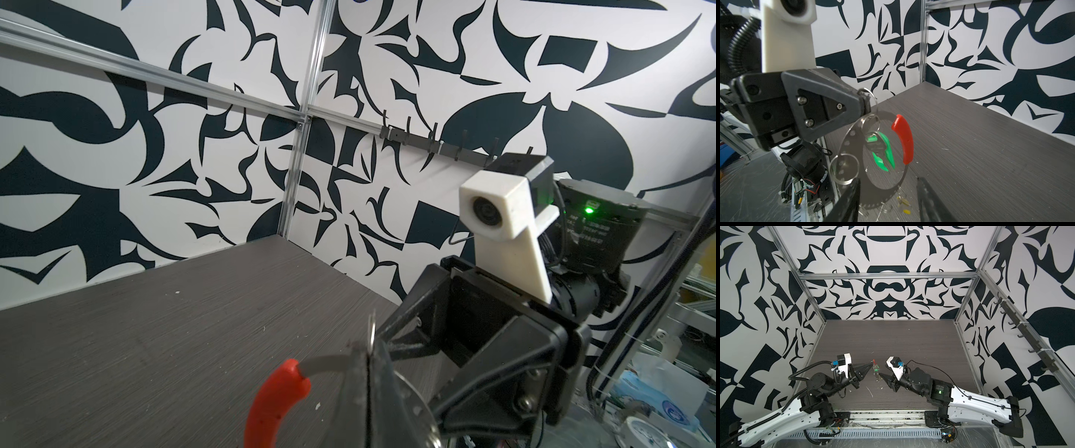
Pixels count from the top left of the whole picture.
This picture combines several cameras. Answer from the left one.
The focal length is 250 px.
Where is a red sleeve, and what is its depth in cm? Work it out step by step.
Position in the image: (271, 399)
Edge pixels: (256, 395), (286, 414)
Span in the image = √((286 - 256)² + (414 - 395)²) = 36 px
True span ≈ 1.6 cm
Distance = focal length · true span / span in the image = 250 · 1.6 / 36 = 11.1 cm
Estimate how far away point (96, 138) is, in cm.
47.1
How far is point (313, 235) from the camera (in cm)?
95.2
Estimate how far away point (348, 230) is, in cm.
88.2
